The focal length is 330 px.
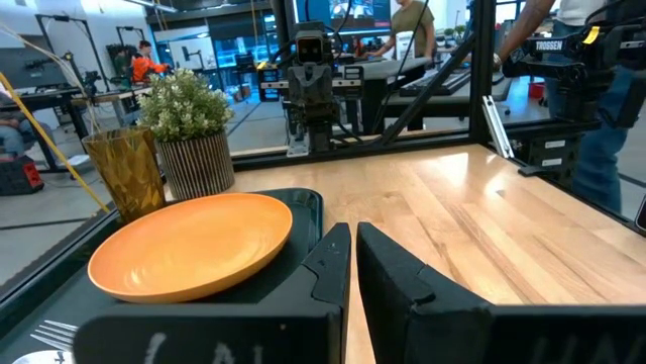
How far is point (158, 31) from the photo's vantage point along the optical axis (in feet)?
16.59

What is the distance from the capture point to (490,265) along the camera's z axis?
357 mm

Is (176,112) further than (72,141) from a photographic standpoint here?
No

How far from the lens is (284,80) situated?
58.1cm

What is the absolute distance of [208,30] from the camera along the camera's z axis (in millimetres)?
5173

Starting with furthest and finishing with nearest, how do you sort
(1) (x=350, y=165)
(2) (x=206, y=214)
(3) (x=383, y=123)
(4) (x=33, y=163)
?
(4) (x=33, y=163)
(3) (x=383, y=123)
(1) (x=350, y=165)
(2) (x=206, y=214)

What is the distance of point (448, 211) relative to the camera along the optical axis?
1.572 ft

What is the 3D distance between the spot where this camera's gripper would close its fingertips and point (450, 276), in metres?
0.28

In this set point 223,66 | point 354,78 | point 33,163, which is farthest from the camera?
point 223,66

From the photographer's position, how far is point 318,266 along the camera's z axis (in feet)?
0.24

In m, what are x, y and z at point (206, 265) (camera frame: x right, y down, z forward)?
(-0.146, 0.098, 0.399)

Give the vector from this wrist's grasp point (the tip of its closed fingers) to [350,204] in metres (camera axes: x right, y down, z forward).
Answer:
(0.031, 0.013, 0.427)

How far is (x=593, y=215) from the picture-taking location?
425mm

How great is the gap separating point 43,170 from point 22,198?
0.71 m

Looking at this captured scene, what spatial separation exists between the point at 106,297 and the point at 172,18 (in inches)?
229.39

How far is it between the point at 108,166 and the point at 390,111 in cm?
80.3

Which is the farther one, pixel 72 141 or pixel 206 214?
pixel 72 141

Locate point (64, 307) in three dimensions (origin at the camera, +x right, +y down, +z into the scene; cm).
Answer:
(-29.6, 13.9, 36.6)

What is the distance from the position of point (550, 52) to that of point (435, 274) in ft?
3.12

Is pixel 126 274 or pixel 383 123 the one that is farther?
pixel 383 123

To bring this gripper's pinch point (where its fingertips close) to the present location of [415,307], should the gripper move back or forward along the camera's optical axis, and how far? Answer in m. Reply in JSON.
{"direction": "back", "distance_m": 0.051}

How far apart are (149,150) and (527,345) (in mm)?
543

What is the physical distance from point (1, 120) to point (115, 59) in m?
1.75

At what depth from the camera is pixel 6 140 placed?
3.54 meters

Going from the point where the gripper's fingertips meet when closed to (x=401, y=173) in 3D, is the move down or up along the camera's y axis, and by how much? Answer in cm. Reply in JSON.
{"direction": "up", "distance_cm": 4.1}

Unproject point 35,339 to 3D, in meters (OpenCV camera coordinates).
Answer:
(-0.290, 0.154, 0.324)

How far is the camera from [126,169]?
1.544 feet
